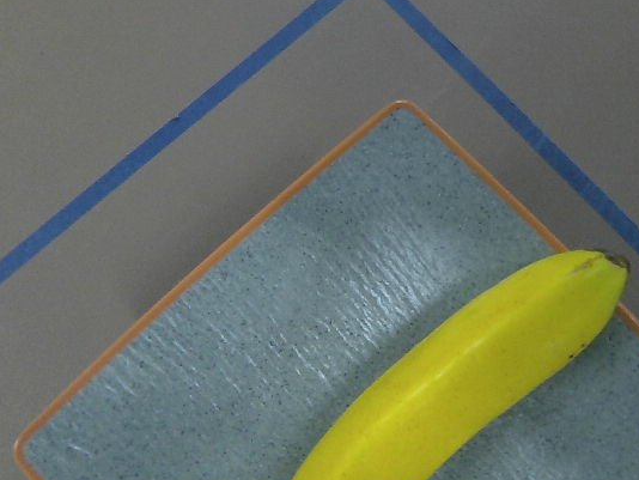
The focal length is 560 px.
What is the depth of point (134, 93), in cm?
29.9
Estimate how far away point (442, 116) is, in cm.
29.7
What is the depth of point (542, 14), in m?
0.31
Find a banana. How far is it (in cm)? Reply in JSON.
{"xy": [528, 324], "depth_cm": 20.2}
